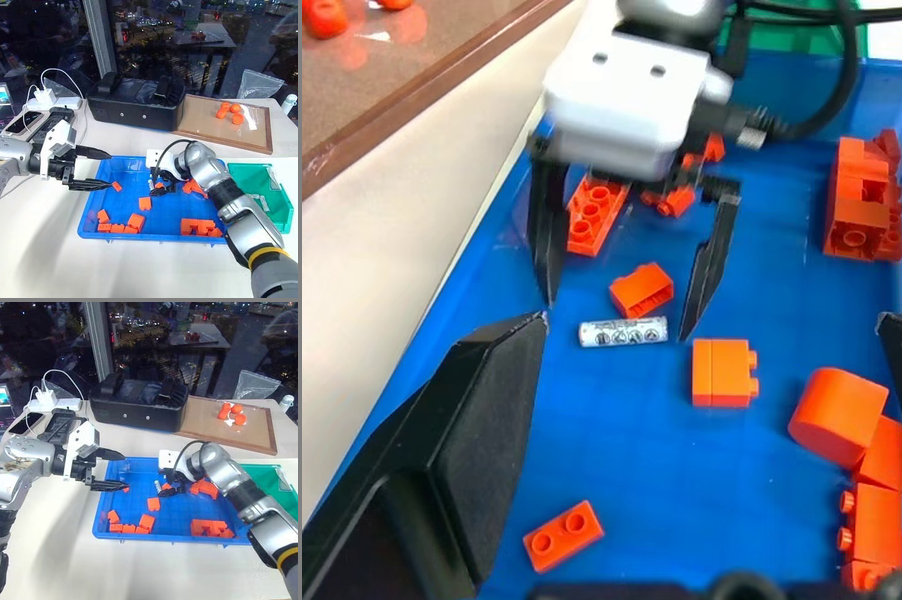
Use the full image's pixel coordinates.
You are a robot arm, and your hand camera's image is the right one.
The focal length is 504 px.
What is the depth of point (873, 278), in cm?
27.0
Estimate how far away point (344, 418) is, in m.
0.241
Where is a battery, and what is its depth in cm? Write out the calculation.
Pixel: (624, 334)
Opposite edges: (579, 336), (667, 329)
Apparent size = √((667 − 579)² + (336 − 329)²) = 88 px
Actual size ≈ 4.2 cm
Distance from the camera = focal length × actual size ÷ apparent size = 504 × 4.2 ÷ 88 = 24.1 cm
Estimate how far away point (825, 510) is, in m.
0.202
